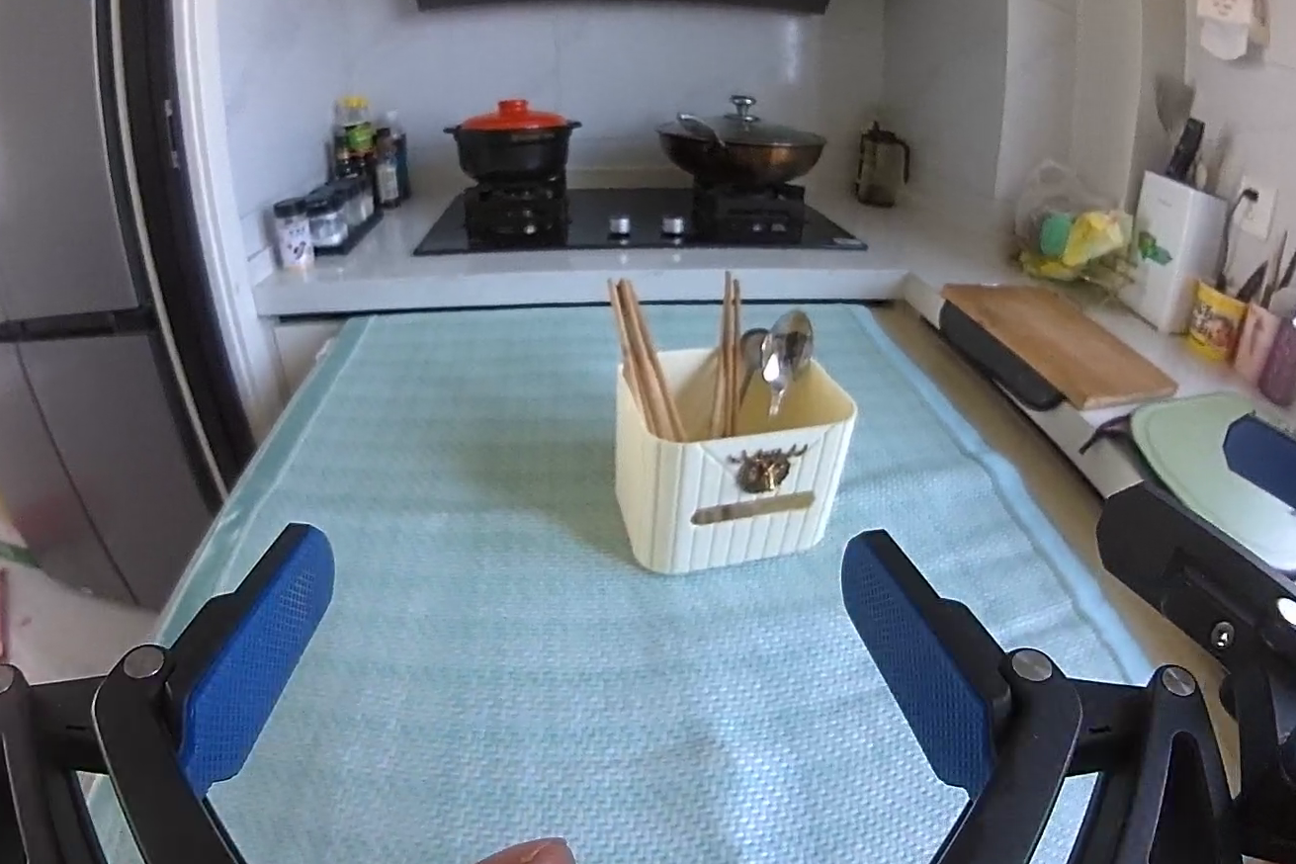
The estimated width of the red-lidded pot at pixel 509,143 is 198 mm.
Looking at the cream utensil box at pixel 724,500 and the red-lidded pot at pixel 509,143, the camera sits closer to the cream utensil box.
The actual distance between the red-lidded pot at pixel 509,143 and the cream utensil box at pixel 724,500 is close to 775 mm.
